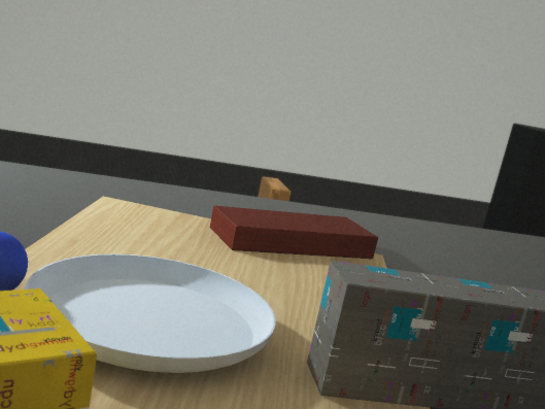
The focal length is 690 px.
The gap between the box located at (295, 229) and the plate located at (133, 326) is 12.1 cm.
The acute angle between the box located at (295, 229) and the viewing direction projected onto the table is 64 deg.
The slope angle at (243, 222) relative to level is 1 deg.
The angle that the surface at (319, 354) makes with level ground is 90 deg.
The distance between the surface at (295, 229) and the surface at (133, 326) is 26.5 cm.
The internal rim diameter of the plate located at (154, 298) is 15.9 cm.
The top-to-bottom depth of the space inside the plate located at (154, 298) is 1.5 cm.
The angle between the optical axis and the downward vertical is 77 deg.
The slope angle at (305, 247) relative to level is 90 deg.
